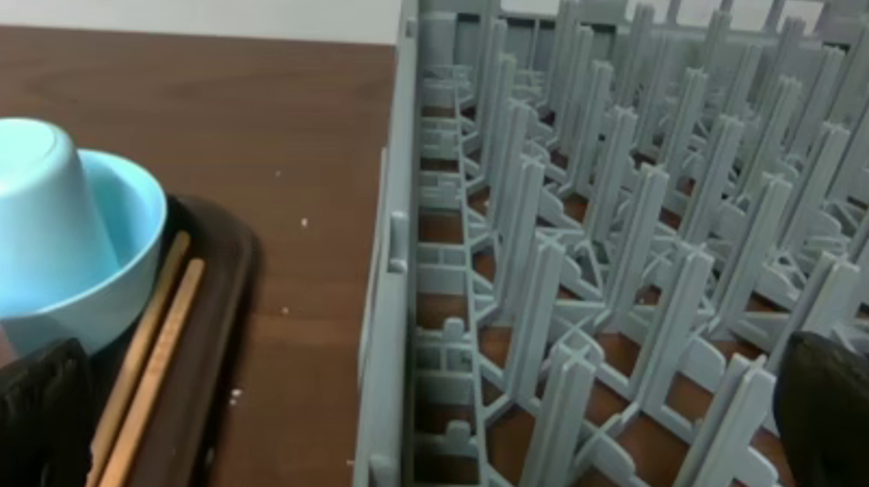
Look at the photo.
Is the pale blue cup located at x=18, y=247 positioned on the left of my jaws? Reply YES or NO. Answer: YES
Work out the camera-relative left/right, up/down and forward/back move that takes the pale blue cup located at x=18, y=247 to the spot where the light blue bowl located at x=89, y=317 is. Give it in cm. Use signs: + is right and up and forward. Answer: 2.3, -2.8, 0.9
